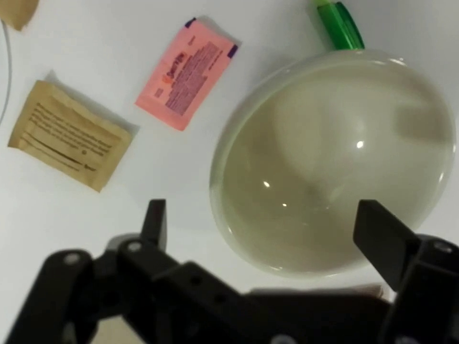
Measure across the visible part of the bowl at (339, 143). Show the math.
Physical size ≈ 13.4 cm
Opposite edges: (223, 236), (434, 87)
Size in pixels = √((434 − 223)² + (236 − 87)²) = 258 px
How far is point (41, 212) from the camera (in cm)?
23.9
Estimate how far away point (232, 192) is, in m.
0.22
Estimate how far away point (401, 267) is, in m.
0.12
